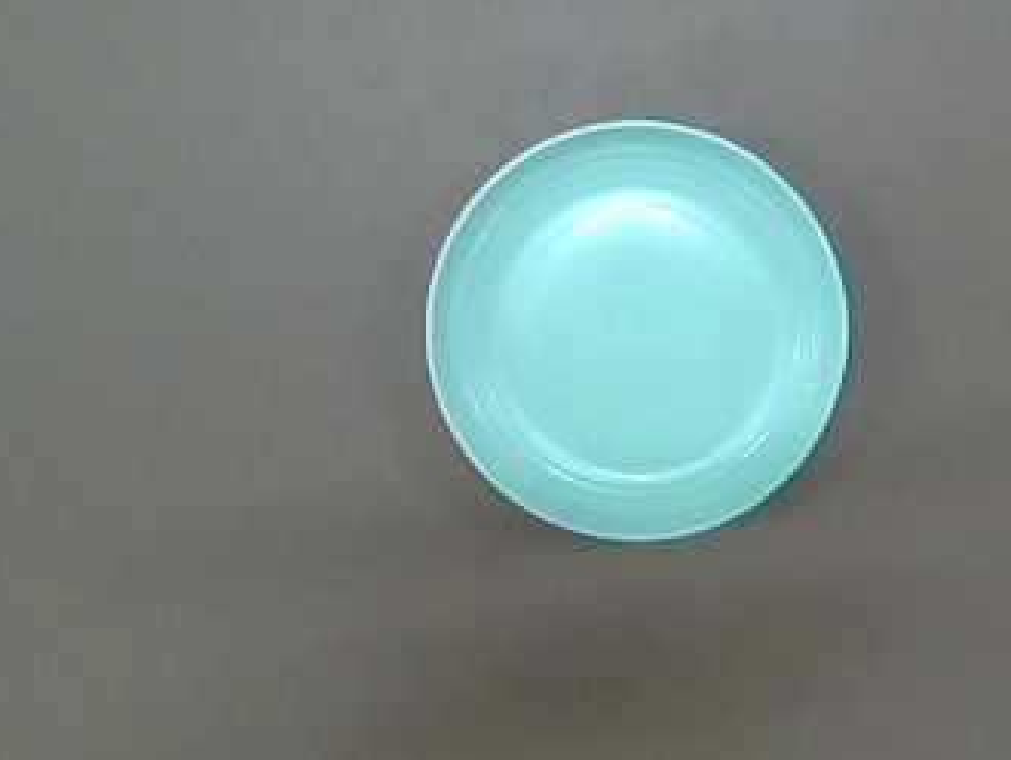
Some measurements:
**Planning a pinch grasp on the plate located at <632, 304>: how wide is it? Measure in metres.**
0.196 m

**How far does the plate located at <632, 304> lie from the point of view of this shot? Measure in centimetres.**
57.4 cm

